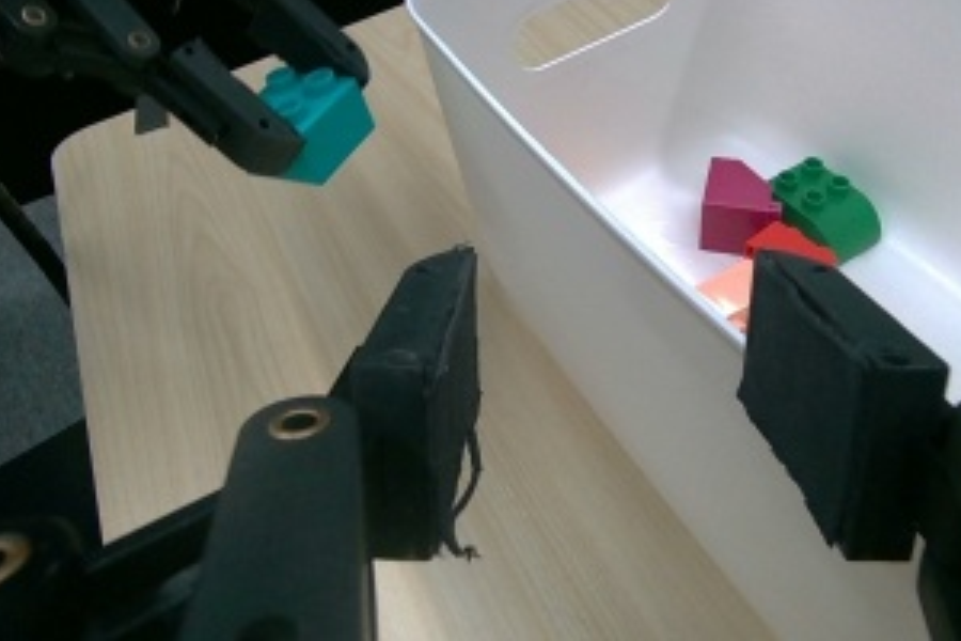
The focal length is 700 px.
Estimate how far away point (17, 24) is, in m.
0.169
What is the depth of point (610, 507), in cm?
25.9
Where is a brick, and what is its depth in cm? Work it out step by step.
Pixel: (312, 116)
Edges: (308, 76), (334, 172)
Size in the image = √((334 − 308)² + (172 − 76)²) = 99 px
Actual size ≈ 3.0 cm
Distance from the camera = focal length × actual size / size in the image = 700 × 3.0 / 99 = 21.2 cm
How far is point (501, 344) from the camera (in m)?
0.312
